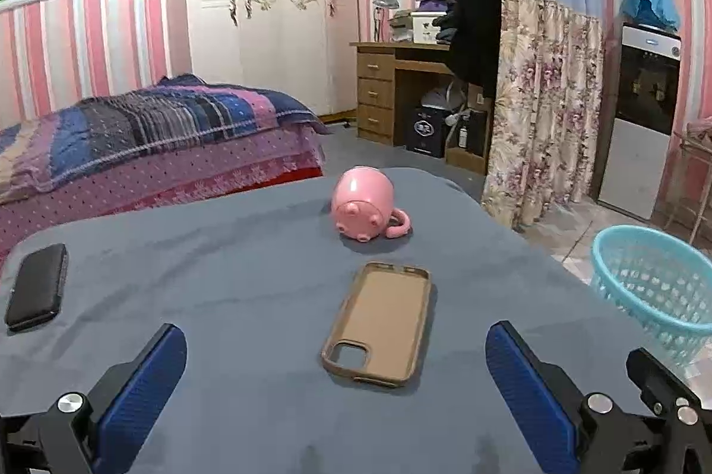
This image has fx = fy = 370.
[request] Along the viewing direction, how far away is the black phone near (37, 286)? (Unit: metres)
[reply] 0.340 m
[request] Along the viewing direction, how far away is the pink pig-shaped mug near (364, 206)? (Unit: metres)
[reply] 0.427 m
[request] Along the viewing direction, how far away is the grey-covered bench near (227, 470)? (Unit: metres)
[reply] 0.199 m
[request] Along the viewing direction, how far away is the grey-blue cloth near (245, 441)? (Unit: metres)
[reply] 0.222 m
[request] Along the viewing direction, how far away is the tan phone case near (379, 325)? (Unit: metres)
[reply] 0.321 m
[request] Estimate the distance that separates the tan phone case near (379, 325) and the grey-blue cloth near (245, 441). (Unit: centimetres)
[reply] 15.6 cm
